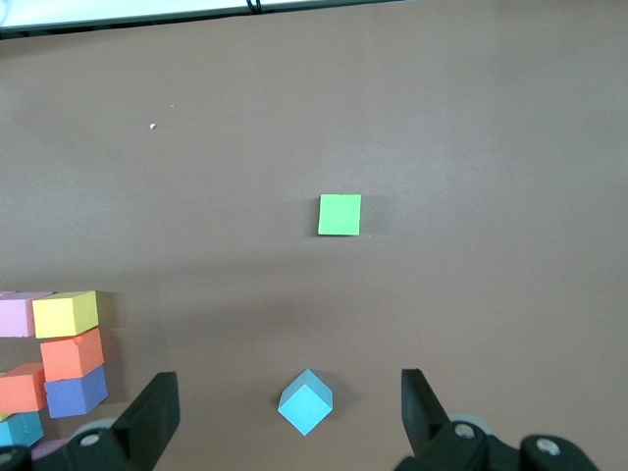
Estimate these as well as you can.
(1) you're the gripper. is the small matte green cube less than 0.57 meters from your fingertips?
Solution: yes
